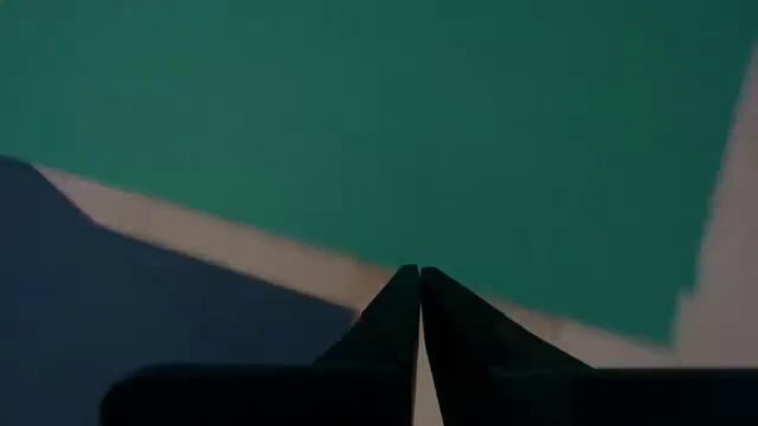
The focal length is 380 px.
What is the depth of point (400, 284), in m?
0.089
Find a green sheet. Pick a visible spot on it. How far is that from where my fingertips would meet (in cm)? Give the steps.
Where the fingertips would meet: pixel (417, 284), depth: about 11.0 cm
Green sheet: pixel (480, 137), depth: about 15.3 cm
Forward = object depth - fingertip depth = 15.3 - 11.0 = 4.3 cm
Right of the fingertips: about 2.9 cm
Down from the fingertips: about -5.1 cm
Straight-line distance = sqrt(forward^2 + right^2 + down^2) = sqrt(4.3^2 + 2.9^2 + (-5.1)^2) = 7.3 cm
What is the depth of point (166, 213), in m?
0.160
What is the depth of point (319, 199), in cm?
15.6
